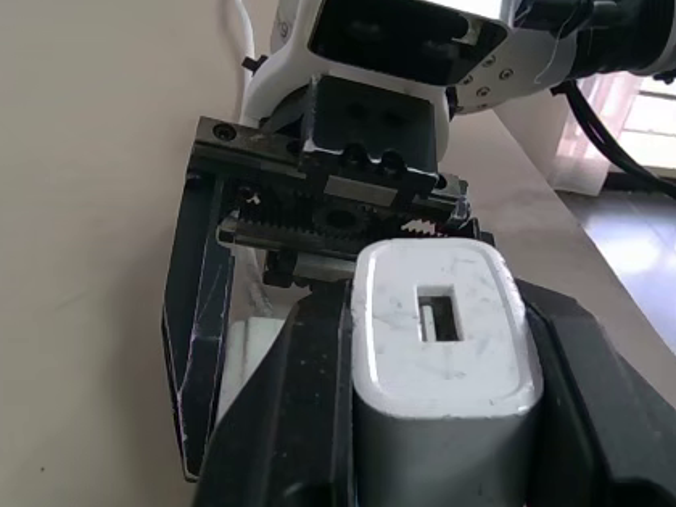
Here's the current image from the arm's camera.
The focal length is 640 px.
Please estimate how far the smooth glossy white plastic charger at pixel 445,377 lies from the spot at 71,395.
140 mm

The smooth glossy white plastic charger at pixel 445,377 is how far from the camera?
73 mm

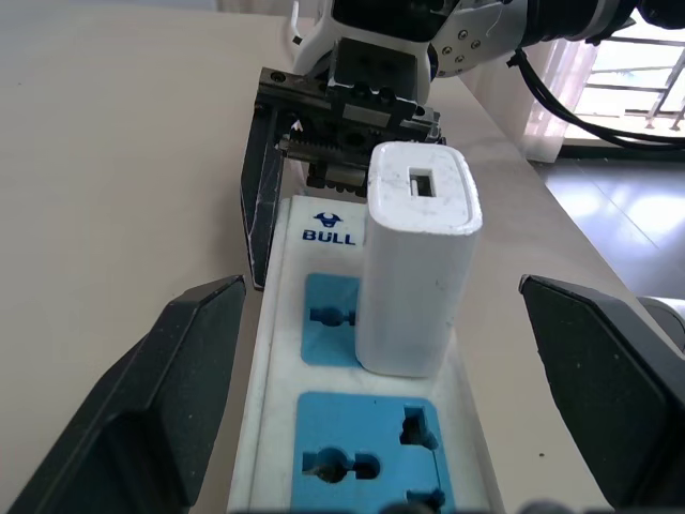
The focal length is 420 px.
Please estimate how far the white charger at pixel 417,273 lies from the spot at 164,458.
56 mm

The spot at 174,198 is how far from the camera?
222 mm

